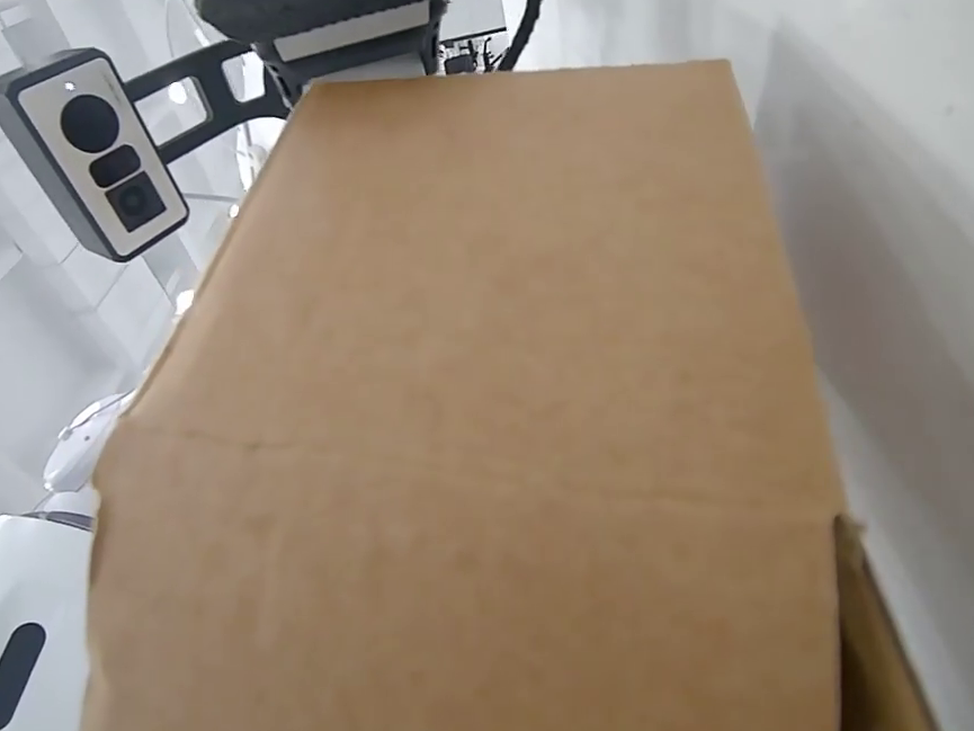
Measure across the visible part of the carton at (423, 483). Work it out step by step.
True size ≈ 7.9 cm
Edges: (94, 483), (839, 483)
Size in the image = 839 - 94 = 745 px
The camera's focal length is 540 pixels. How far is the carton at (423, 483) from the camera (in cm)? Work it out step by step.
Depth = focal length × true size / size in the image = 540 × 7.9 / 745 = 5.7 cm
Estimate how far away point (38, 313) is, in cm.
445.7
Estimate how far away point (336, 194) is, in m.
0.083
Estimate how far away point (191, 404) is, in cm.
6.5
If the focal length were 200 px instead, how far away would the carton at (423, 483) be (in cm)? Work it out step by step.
Depth = focal length × true size / size in the image = 200 × 7.9 / 745 = 2.1 cm
